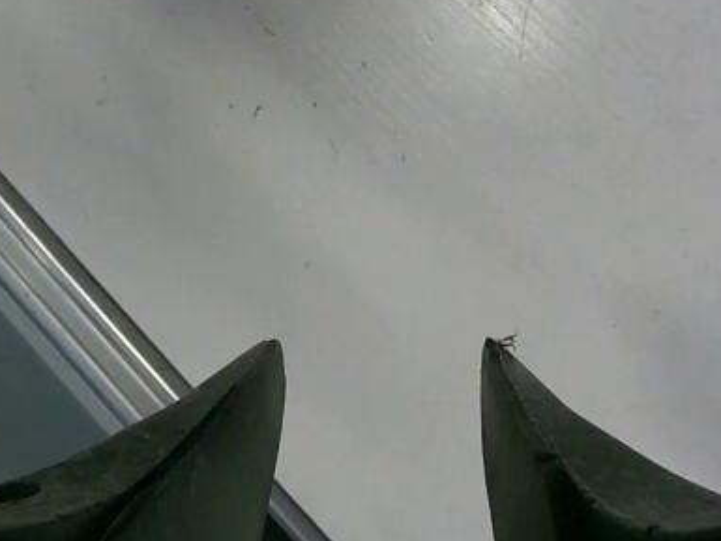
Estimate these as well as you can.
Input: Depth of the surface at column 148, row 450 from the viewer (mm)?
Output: 92 mm
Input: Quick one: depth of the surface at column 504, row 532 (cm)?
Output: 11.0 cm
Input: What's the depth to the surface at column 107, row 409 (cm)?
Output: 50.2 cm
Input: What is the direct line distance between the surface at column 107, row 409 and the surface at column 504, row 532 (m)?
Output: 0.439 m
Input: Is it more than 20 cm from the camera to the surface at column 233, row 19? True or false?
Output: true
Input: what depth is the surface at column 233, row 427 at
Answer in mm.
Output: 108 mm
